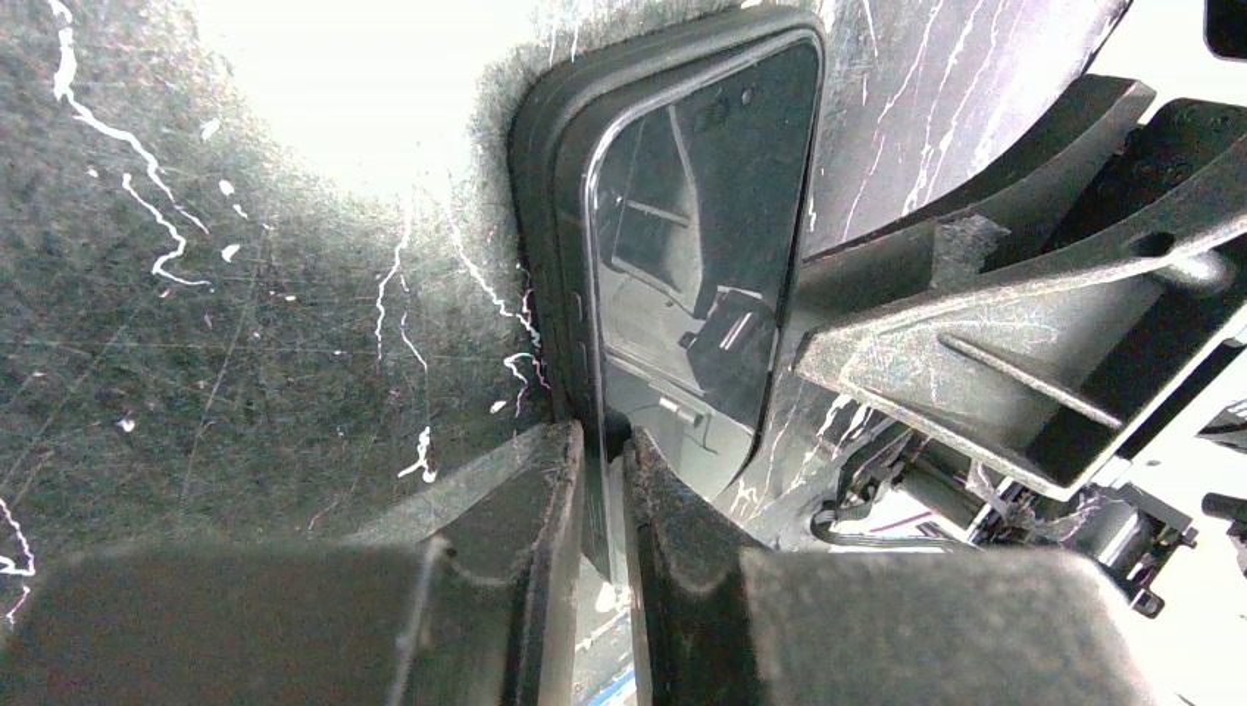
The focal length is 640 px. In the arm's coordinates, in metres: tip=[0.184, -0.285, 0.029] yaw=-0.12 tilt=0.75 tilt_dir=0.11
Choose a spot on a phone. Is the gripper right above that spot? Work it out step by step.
Phone: at (663, 131)
Where the gripper would land: (564, 403)
Offset right in the picture ≈ 0.014 m
Offset up in the picture ≈ 0.069 m
Picture right, in the arm's axes = (cos(yaw), sin(yaw)) = (cos(-0.12), sin(-0.12)) = (0.993, -0.120)
Picture up, in the arm's axes = (-sin(yaw), cos(yaw)) = (0.120, 0.993)
Move = offset right × picture right + offset up × picture up = 0.014 × (0.993, -0.120) + 0.069 × (0.120, 0.993) = (0.022, 0.067) m
Goal = tip + move = (0.184, -0.285) + (0.022, 0.067) = (0.206, -0.218) m
Distance to move = √(0.022² + 0.067²) = 0.071 m
Lined up (within 0.02 m)? 0.071 ≥ 0.02, so no
